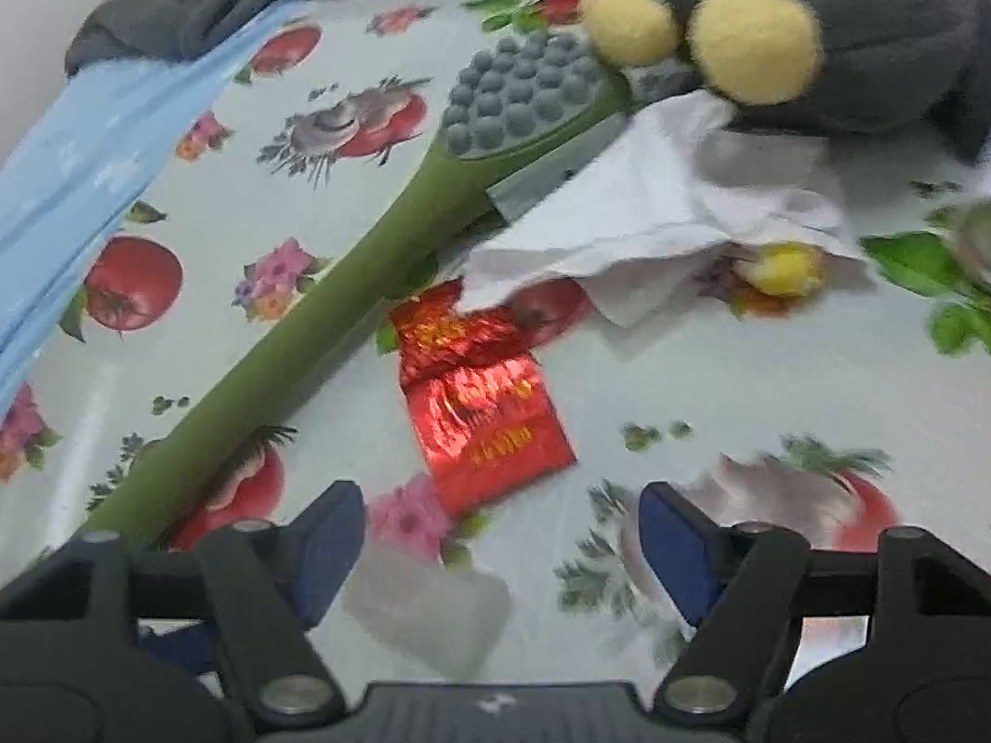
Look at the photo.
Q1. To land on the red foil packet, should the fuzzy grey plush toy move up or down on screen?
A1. Down.

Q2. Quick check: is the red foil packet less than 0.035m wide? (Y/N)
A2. N.

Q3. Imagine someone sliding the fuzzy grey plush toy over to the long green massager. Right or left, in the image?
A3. Left.

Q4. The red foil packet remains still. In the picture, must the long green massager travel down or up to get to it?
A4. Down.

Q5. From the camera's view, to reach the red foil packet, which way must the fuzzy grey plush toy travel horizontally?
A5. Left.

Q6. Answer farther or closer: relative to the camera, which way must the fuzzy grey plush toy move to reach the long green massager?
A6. Farther.

